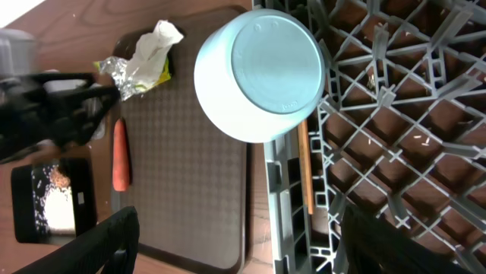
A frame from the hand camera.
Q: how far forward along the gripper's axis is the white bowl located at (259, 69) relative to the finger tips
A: 0.123 m
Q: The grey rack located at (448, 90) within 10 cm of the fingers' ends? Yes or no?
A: No
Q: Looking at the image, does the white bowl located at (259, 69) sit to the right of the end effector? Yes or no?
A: Yes
